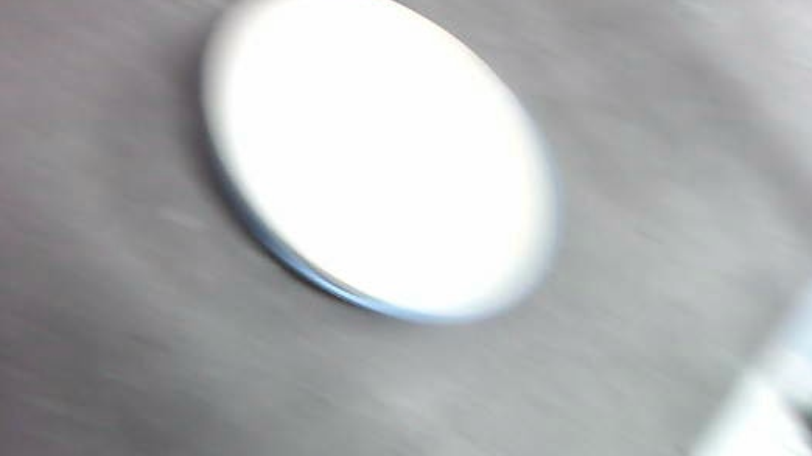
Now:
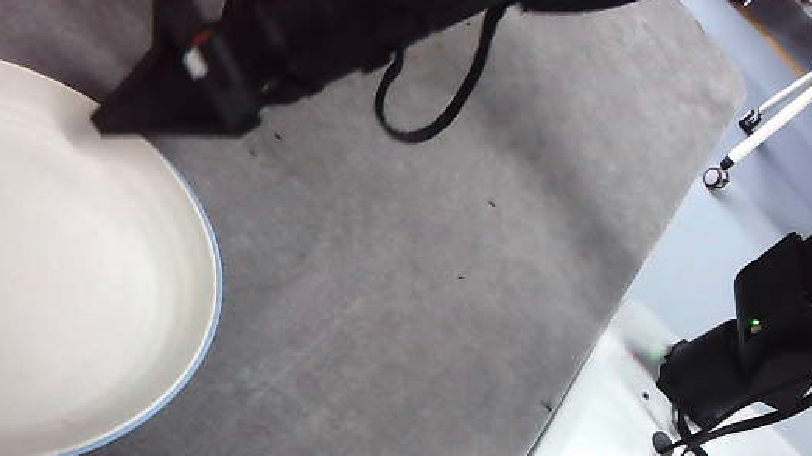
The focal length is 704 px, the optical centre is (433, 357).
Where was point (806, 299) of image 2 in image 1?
out of view
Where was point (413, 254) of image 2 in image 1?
[569, 290]
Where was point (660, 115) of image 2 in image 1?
out of view
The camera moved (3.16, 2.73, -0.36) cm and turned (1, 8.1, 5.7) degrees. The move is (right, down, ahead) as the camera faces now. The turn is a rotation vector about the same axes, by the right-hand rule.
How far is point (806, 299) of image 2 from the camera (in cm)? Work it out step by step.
In image 1: out of view, so can't triangulate
Depth by eye ≈ 42.8 cm
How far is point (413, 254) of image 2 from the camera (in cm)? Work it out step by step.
In image 1: (569, 290)
Lens distortion: small
With the camera's turn undone = (569, 290) rotated by (-1, -8.1, -5.7) degrees = (461, 295)
Parallax in x = 461 - 413 = 48 px
Pixels from centre = 461 - 433 = 28 px
Depth = (focal length * move right - pixels from centre * move ahead) / parallax = (704 * 3.16 - 28 * (-0.36)) / 48 = (2224.64 - (-10.08)) / 48 = 2234.72 / 48 = 46.6 cm
